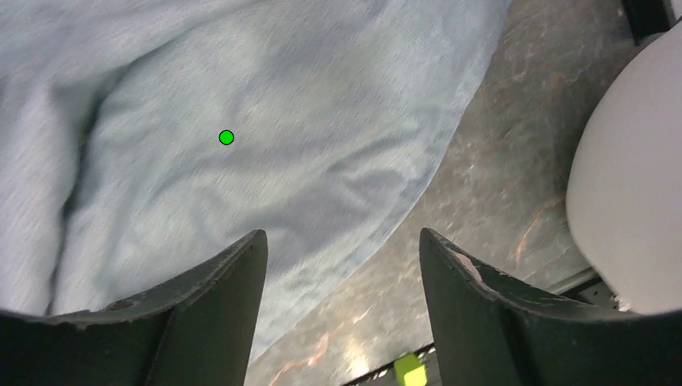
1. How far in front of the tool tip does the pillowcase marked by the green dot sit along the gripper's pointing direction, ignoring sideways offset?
14.0 cm
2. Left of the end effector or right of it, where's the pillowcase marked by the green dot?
left
